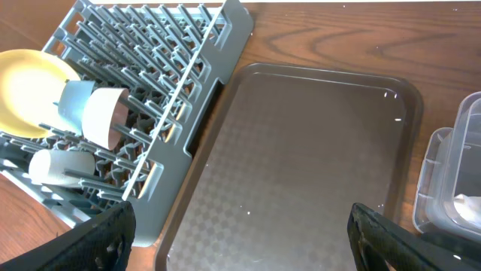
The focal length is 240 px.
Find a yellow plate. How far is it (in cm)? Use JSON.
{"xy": [35, 72], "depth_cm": 51.6}
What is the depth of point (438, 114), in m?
0.324
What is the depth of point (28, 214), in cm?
54.6
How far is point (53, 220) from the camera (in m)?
0.509
